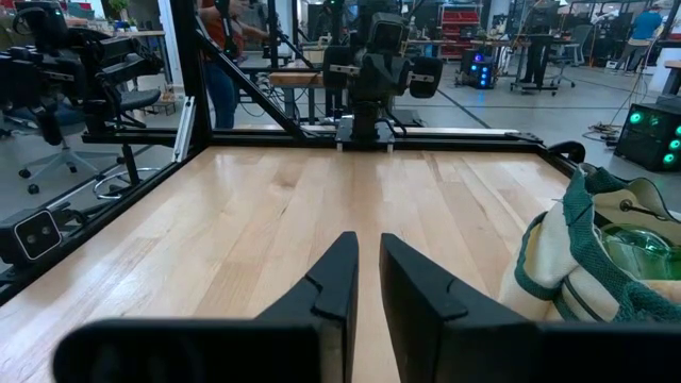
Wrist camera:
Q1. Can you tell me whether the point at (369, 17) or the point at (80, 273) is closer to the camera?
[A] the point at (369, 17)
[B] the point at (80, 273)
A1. B

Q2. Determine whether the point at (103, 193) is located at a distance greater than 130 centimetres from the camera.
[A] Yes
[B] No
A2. A

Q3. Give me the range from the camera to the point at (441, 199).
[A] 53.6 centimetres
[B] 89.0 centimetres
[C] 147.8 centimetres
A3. A

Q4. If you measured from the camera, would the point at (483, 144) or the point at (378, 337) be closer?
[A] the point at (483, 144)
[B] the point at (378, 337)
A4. B

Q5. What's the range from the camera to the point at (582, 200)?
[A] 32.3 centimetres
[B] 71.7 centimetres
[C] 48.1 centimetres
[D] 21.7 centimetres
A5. D

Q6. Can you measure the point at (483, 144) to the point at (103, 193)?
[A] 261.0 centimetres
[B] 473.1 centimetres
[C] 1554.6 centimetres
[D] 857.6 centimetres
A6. A

